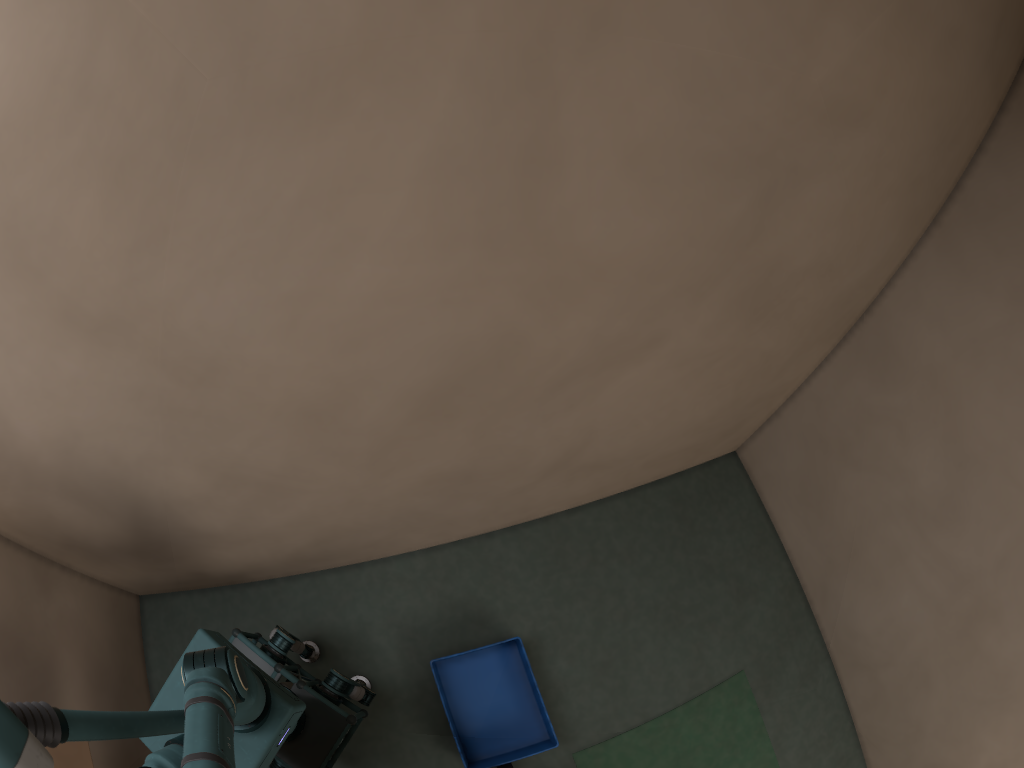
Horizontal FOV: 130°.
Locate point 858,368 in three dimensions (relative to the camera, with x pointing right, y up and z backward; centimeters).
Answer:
(136.6, 6.1, -141.2)

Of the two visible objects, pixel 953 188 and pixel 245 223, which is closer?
pixel 245 223

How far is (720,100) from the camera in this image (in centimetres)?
51.0

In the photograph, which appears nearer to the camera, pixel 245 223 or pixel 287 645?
pixel 245 223

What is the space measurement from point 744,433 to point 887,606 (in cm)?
112.4

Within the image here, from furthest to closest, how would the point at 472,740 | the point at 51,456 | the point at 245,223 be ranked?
the point at 472,740, the point at 51,456, the point at 245,223

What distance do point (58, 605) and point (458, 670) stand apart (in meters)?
1.634

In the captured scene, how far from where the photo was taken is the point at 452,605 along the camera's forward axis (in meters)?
1.712

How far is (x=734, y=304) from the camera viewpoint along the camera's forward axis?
985mm

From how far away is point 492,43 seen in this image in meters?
0.387

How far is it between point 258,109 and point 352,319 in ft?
1.172

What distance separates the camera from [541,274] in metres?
0.716

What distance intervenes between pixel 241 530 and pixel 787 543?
240.6 cm

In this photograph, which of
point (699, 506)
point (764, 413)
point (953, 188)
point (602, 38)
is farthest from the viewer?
point (699, 506)

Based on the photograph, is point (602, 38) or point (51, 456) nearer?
point (602, 38)

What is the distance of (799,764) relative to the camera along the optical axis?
1.282 meters

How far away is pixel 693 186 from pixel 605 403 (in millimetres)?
667

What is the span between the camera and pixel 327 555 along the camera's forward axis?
5.153 ft

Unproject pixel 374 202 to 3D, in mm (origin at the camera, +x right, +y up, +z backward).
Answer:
(-171, 226, -512)

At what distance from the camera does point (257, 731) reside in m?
0.656

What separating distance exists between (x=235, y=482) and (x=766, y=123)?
1317 mm

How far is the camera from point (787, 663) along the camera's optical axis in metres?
1.598

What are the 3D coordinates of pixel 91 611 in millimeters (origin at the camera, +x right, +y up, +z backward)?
(-1706, -923, -1087)
